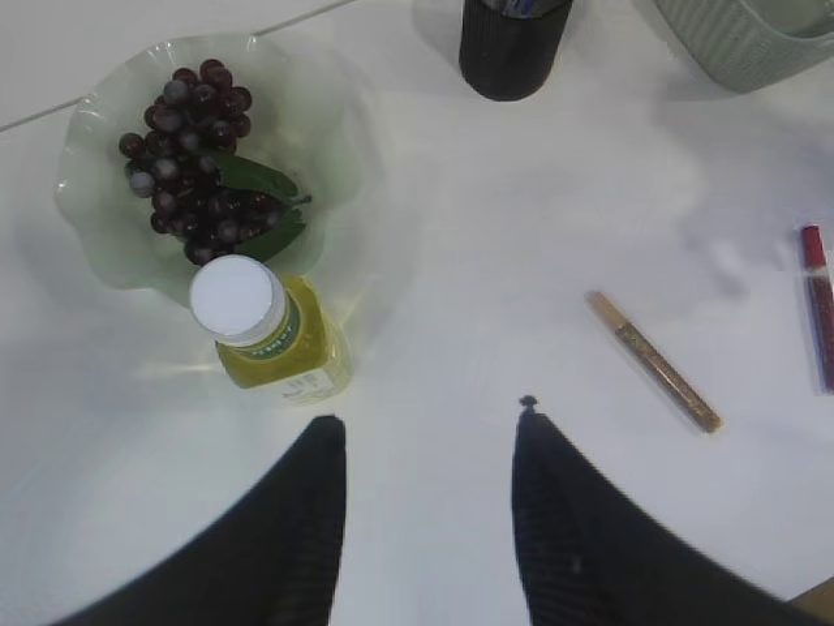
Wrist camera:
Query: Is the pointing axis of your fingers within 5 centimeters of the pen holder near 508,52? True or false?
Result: False.
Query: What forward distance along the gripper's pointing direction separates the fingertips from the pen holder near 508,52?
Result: 41.9 centimeters.
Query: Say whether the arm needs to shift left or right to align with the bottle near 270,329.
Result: Left.
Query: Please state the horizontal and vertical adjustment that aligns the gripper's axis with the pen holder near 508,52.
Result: Right 6.4 centimeters, then up 6.6 centimeters.
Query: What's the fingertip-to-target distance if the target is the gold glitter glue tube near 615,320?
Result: 39.7 centimeters.
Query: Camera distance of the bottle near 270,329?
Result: 30.4 centimeters.
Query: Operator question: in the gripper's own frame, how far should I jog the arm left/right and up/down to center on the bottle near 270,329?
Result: Left 7.3 centimeters, then down 5.3 centimeters.
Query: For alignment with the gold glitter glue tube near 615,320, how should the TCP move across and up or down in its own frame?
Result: Right 14.6 centimeters, then down 12.3 centimeters.
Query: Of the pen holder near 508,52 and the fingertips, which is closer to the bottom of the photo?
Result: The fingertips.
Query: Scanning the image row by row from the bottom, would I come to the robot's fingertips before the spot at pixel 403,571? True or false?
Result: False.
